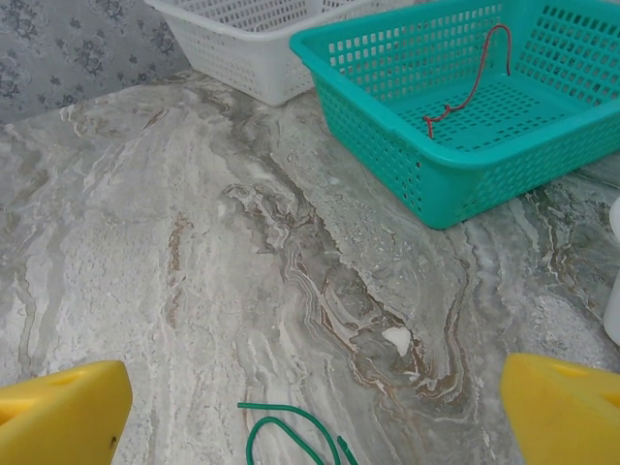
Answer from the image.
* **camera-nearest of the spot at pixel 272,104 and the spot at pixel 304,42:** The spot at pixel 304,42.
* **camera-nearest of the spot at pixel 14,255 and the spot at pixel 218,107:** The spot at pixel 14,255.
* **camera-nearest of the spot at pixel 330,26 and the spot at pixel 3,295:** The spot at pixel 3,295.
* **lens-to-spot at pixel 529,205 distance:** 34.9 centimetres.
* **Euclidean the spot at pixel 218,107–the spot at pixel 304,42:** 16.8 centimetres.
